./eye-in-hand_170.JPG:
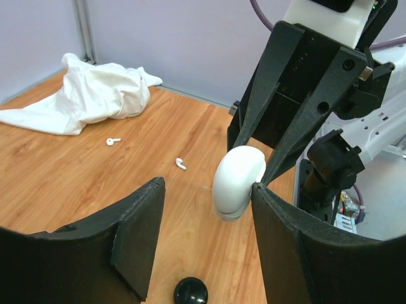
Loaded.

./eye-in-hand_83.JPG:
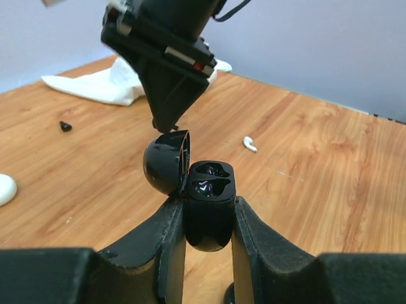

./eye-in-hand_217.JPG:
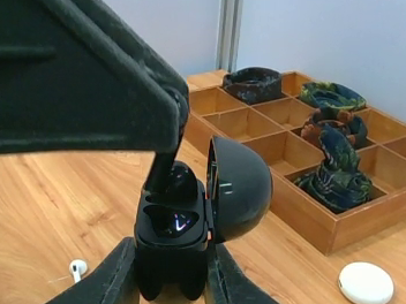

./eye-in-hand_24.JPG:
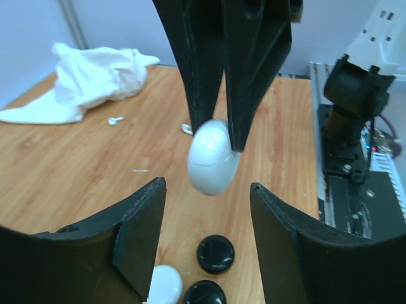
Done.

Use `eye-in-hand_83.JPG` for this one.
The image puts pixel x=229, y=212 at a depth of 4.5 inches.
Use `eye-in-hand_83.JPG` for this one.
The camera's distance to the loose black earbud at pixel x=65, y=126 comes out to 19.4 inches.
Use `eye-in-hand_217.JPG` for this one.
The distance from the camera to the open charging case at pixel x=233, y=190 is 4.6 inches.
